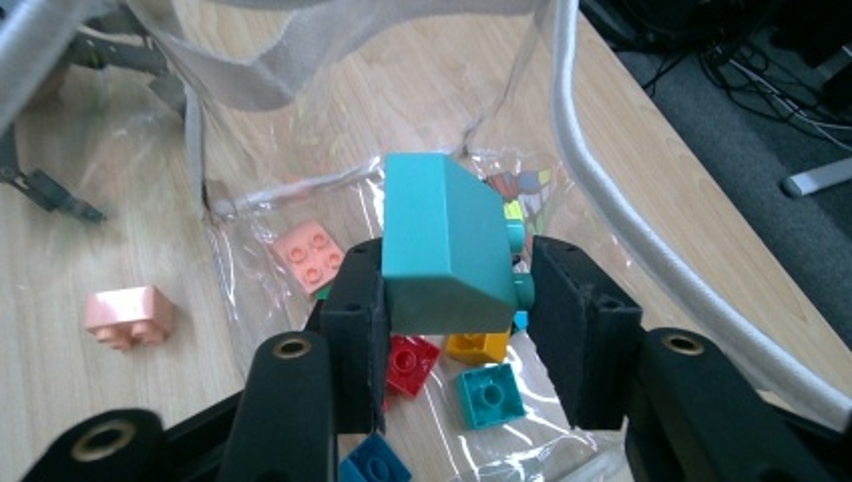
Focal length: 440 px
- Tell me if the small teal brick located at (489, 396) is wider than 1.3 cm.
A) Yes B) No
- A) Yes
